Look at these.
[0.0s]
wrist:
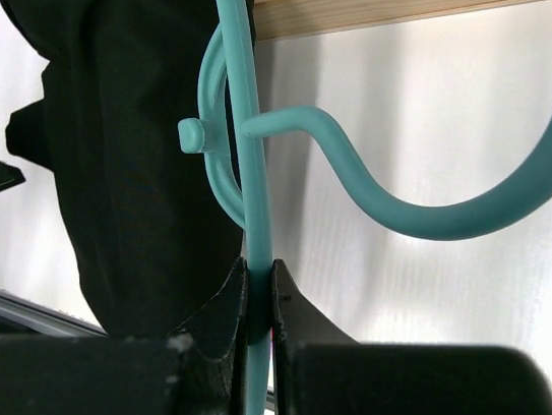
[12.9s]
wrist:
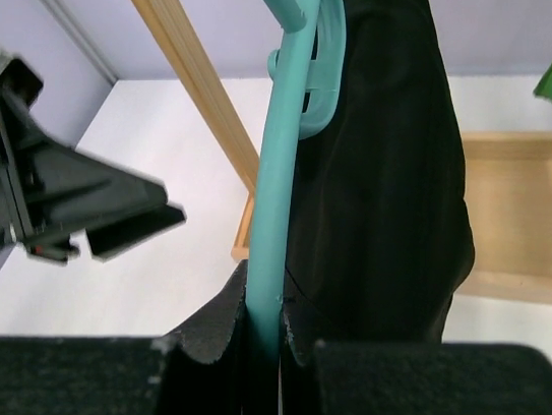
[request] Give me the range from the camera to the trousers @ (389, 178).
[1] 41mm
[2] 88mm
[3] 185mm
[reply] 3
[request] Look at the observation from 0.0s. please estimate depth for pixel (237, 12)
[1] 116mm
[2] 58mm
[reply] 1
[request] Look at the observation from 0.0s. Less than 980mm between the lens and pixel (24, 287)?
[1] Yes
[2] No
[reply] 1
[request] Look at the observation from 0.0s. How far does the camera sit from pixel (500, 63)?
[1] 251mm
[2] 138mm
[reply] 1
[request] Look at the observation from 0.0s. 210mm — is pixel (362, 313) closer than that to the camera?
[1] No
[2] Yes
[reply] 1
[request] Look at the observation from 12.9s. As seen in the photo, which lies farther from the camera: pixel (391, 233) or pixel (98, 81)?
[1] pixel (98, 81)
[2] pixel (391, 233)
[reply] 1
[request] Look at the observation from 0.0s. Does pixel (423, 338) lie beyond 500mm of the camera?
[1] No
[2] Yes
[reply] 1
